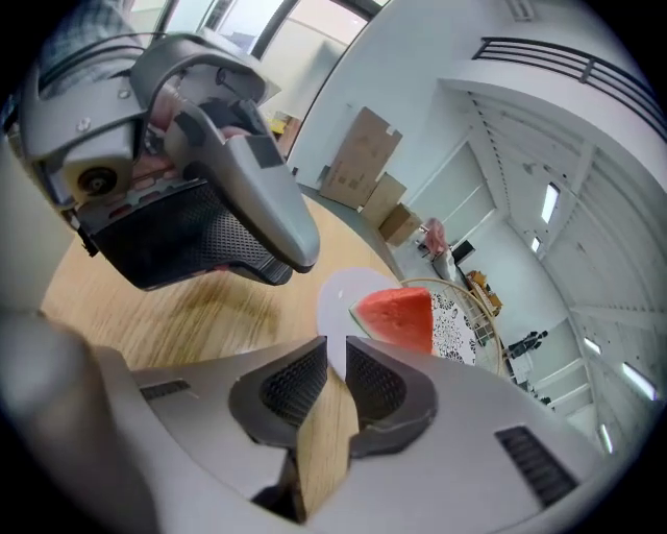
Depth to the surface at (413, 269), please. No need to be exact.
approx. 2.8 metres
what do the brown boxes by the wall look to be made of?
They look like cardboard.
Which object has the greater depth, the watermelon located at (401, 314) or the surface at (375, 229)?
the surface at (375, 229)
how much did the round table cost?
Can't tell the table's price from the photo.
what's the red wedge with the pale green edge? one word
Watermelon
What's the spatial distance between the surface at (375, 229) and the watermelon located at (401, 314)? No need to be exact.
approx. 2.8 metres
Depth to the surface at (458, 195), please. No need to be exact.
approx. 3.1 metres
